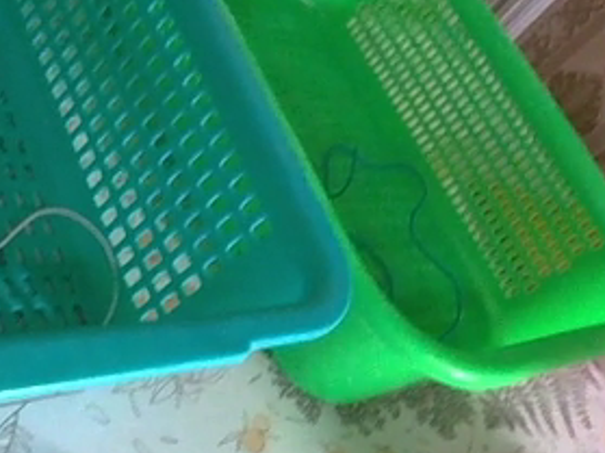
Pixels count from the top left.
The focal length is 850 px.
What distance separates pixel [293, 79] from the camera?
Its depth is about 56.5 centimetres.
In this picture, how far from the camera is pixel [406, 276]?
50.9 centimetres, roughly.
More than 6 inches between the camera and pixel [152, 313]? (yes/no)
Yes.
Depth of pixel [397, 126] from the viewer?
Its depth is about 59.5 centimetres.
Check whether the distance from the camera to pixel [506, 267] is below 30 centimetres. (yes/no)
No.
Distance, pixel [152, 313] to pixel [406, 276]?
approx 20.1 centimetres
